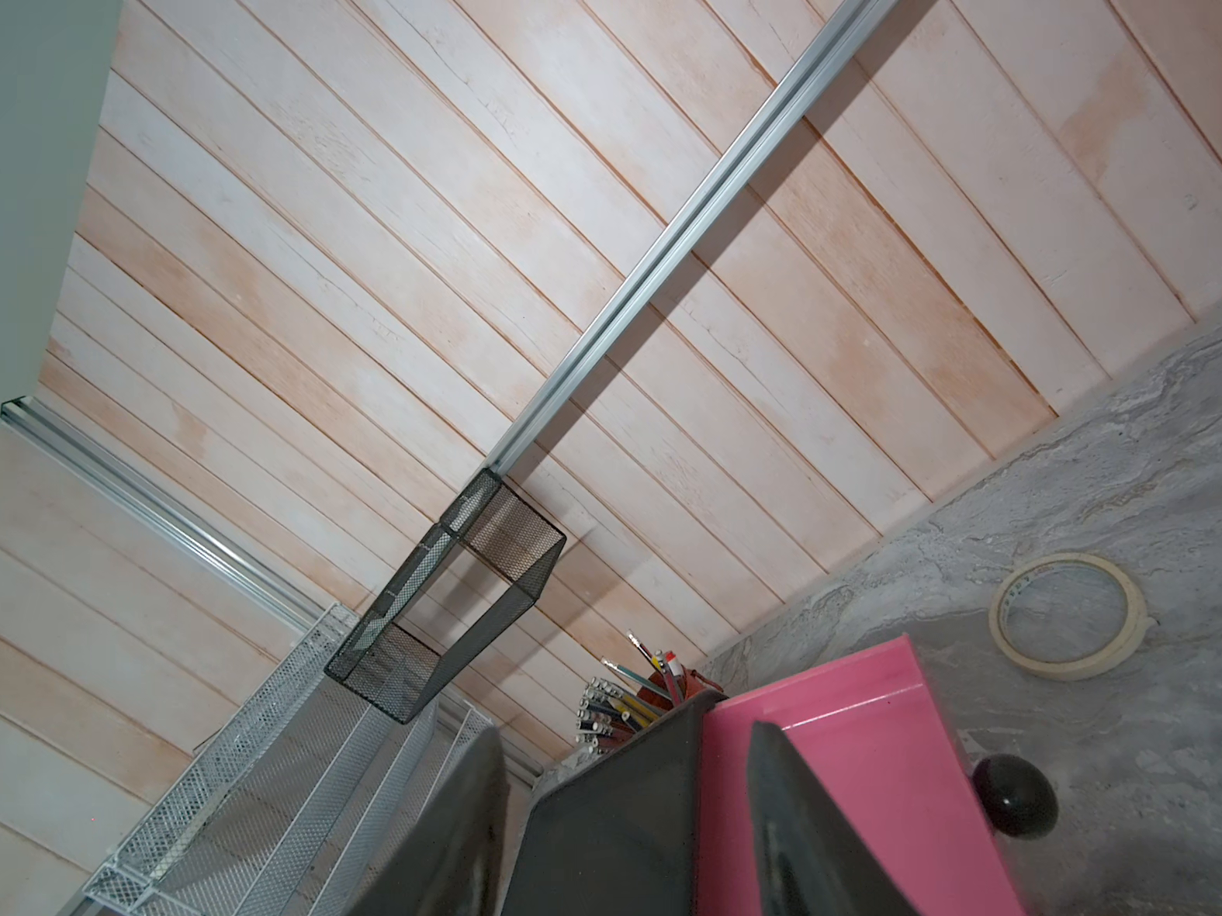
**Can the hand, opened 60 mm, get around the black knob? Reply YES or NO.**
YES

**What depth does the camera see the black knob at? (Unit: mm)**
As far as I can tell, the black knob is 224 mm from the camera.

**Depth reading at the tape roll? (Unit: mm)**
The tape roll lies at roughly 337 mm from the camera.

